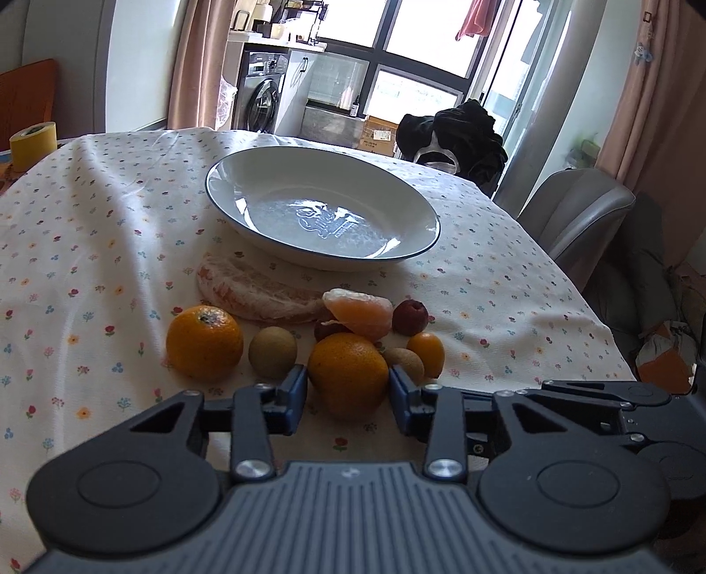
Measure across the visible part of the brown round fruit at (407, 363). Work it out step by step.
Physical span ≈ 2.5 cm
Endpoints: (387, 349), (424, 375)
Span in the image = √((424 - 387)² + (375 - 349)²) = 45 px
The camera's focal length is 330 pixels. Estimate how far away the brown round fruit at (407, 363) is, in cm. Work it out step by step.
Distance = focal length · physical span / span in the image = 330 · 2.5 / 45 = 18.3 cm
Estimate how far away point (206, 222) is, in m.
0.255
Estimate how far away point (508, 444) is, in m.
0.066
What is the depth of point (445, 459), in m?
0.062
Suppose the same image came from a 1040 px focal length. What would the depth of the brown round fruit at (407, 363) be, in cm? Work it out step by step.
Distance = focal length · physical span / span in the image = 1040 · 2.5 / 45 = 57.8 cm
